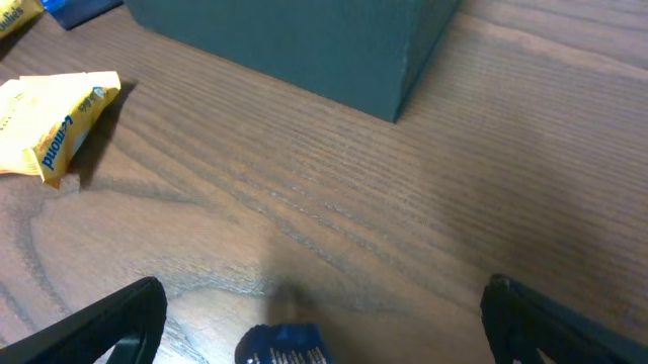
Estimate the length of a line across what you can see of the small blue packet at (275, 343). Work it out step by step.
Real span: about 3.1 cm
Endpoints: (239, 343), (323, 343)
Apparent span = 323 - 239 = 84 px
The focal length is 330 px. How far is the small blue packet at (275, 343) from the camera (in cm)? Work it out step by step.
Depth = focal length * real span / apparent span = 330 * 3.1 / 84 = 12.2 cm
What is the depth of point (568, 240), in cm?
14.9
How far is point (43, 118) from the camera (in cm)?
16.9
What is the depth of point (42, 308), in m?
0.149
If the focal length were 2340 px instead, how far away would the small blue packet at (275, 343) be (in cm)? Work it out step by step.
Depth = focal length * real span / apparent span = 2340 * 3.1 / 84 = 86.4 cm
